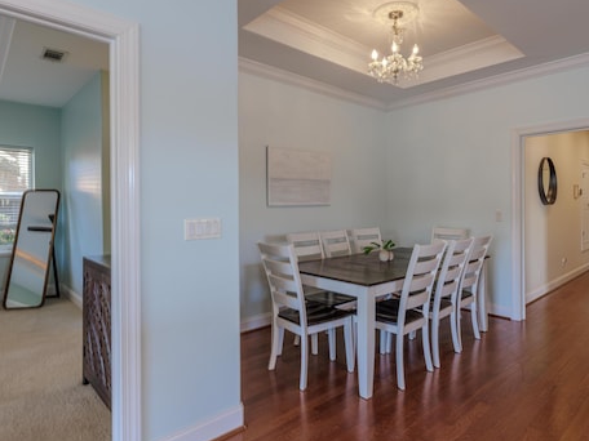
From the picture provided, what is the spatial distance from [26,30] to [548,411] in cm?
448

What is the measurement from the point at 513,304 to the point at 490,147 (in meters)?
1.72

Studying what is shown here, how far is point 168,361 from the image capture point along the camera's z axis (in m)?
1.92

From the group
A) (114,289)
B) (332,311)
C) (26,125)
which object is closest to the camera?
(114,289)

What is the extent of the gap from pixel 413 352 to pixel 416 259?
1.10m

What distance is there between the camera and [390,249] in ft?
12.0

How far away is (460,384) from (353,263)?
46.6 inches

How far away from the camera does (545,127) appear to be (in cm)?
357

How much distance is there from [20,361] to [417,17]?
4.25 metres

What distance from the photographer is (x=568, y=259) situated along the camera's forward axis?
5721 mm

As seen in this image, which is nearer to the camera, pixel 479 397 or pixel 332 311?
pixel 479 397

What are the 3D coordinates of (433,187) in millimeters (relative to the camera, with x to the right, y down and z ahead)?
(1721, -411, 4560)

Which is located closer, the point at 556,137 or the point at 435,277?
the point at 435,277

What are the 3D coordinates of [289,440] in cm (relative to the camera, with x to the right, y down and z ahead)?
(-2, 116, 206)

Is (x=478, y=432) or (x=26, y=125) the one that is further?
(x=26, y=125)

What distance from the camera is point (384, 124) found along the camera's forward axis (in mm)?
5010

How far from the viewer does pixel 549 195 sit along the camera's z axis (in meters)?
5.01

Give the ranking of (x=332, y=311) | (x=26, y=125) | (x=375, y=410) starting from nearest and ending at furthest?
(x=375, y=410) → (x=332, y=311) → (x=26, y=125)

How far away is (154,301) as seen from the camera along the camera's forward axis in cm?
185

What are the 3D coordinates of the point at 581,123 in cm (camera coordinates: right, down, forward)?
(268, -91, 333)

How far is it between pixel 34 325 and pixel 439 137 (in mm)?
4868

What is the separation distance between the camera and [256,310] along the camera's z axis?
3.85 metres

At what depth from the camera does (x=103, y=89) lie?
3942mm
